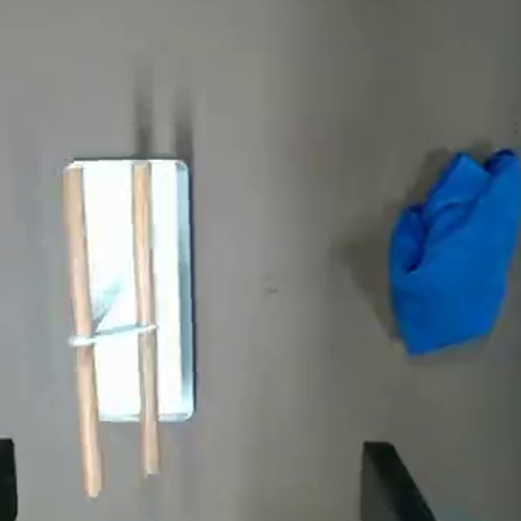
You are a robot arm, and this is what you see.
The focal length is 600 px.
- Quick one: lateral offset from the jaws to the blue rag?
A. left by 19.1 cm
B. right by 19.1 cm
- B
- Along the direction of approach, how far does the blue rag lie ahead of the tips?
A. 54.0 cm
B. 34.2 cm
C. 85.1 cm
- B
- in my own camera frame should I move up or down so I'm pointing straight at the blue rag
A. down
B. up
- B
